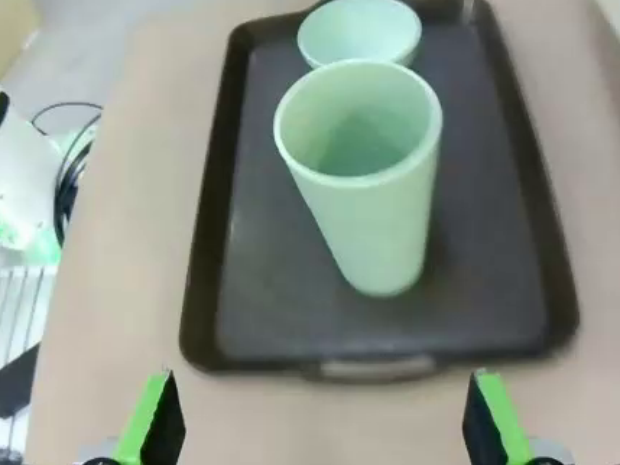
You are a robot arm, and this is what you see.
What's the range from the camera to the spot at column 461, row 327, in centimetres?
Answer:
The camera is 35.8 cm from the spot at column 461, row 327.
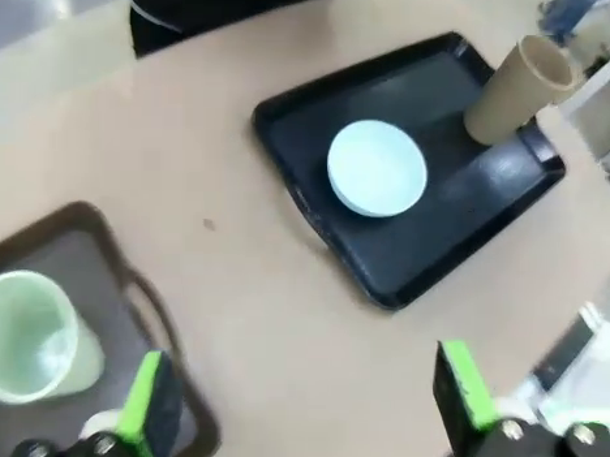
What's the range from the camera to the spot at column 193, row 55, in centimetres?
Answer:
The camera is 58.6 cm from the spot at column 193, row 55.
